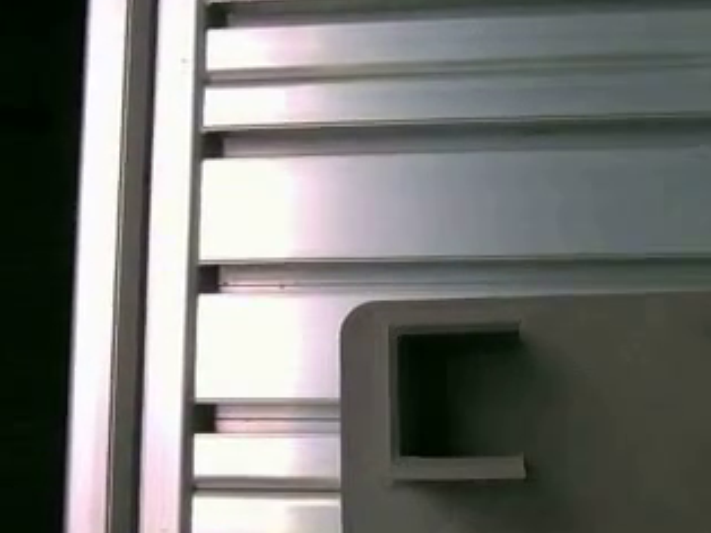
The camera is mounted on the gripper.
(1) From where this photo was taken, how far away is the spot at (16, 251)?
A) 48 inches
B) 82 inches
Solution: A
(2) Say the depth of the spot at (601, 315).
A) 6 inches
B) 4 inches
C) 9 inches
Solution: C
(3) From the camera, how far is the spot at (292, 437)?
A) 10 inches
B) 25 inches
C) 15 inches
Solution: A
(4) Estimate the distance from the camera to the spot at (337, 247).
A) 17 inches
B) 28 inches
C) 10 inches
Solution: C
